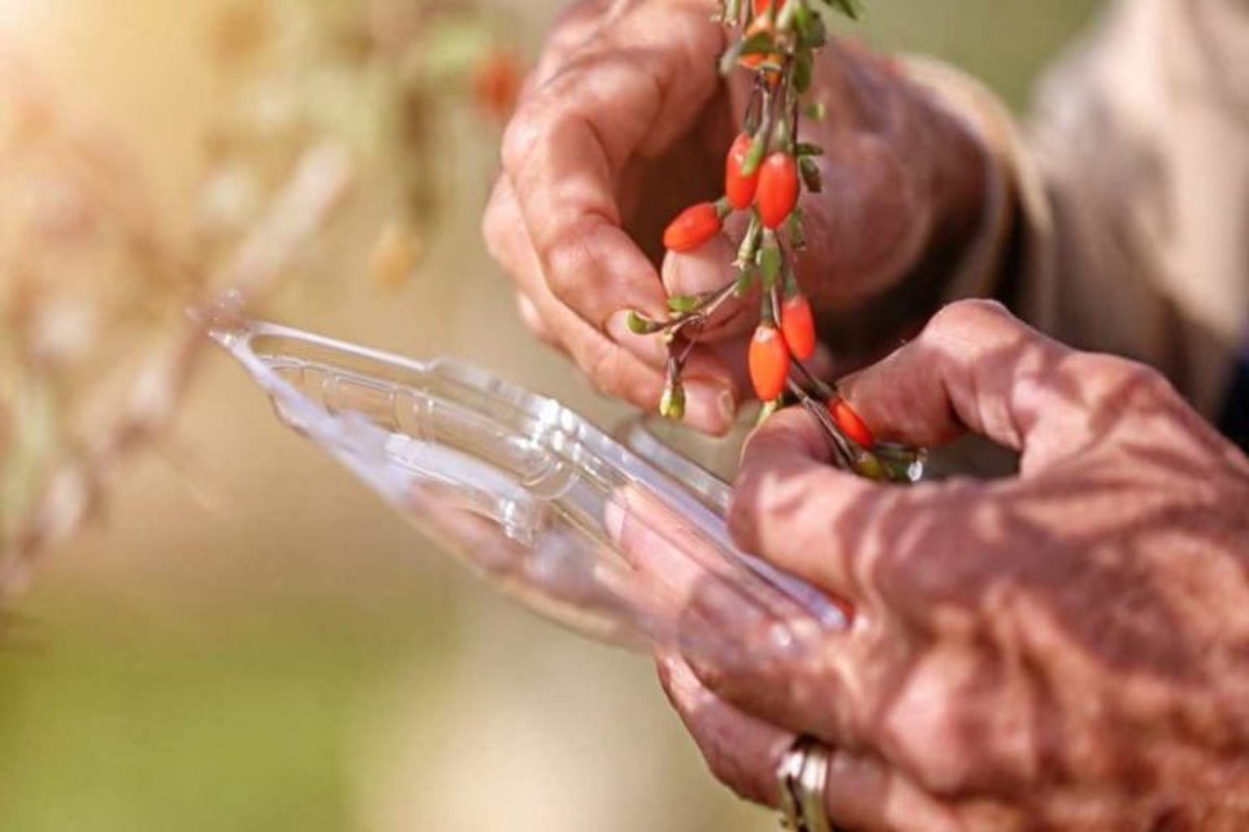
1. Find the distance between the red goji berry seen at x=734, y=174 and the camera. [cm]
49.1
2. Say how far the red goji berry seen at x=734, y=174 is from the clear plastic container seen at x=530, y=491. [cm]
8.0
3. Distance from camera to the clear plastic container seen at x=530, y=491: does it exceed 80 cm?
No.
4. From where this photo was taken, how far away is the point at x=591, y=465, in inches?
20.7
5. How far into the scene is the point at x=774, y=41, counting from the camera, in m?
0.456
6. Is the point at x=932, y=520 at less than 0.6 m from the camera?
Yes.
